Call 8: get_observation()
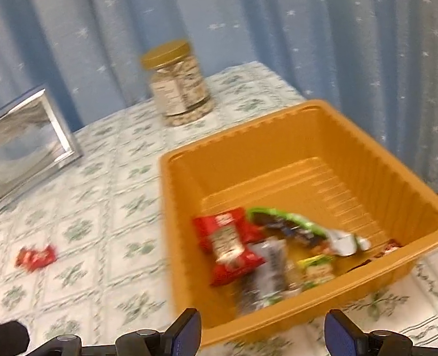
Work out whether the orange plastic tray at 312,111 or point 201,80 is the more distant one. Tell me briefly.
Farther: point 201,80
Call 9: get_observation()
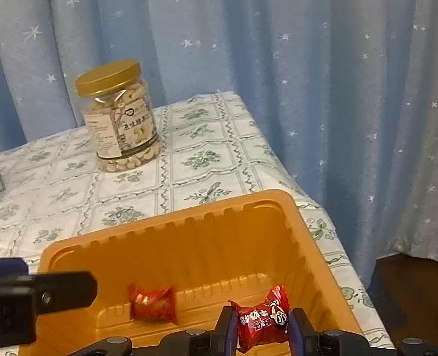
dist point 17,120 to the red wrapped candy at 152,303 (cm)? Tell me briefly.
Around 66.4 cm.
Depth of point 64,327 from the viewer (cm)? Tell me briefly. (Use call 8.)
Roughly 34.2 cm.
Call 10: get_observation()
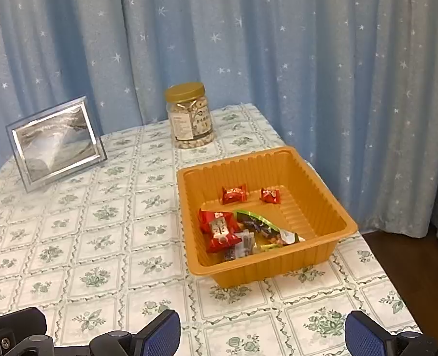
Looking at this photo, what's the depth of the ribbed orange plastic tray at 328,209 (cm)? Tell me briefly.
Roughly 48.6 cm from the viewpoint.
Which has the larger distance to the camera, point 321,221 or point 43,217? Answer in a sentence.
I think point 43,217.
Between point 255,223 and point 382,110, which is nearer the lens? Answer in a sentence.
Point 255,223 is nearer.
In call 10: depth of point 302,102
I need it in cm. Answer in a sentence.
I'd estimate 119.5 cm.
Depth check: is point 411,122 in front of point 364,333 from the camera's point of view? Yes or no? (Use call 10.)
no
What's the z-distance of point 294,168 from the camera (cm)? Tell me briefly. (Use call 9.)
Roughly 92.9 cm.
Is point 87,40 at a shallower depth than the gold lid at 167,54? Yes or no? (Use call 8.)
no
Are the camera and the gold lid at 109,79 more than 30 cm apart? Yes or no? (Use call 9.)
yes
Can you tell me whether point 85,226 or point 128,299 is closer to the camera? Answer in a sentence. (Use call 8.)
It's point 128,299.
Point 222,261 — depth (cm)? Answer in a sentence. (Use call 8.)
I'd estimate 28.8 cm.
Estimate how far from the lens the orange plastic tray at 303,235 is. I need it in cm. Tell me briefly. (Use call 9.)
Close to 24.2 cm.
